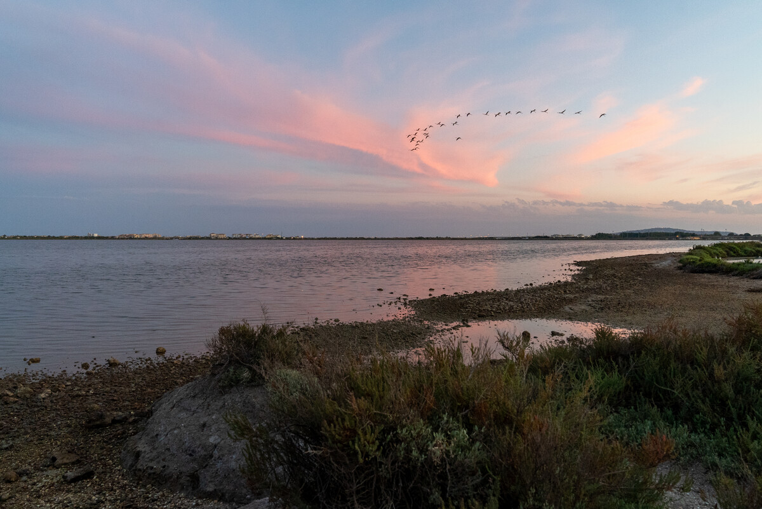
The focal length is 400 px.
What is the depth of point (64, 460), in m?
5.031
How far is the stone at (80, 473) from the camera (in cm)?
467.6
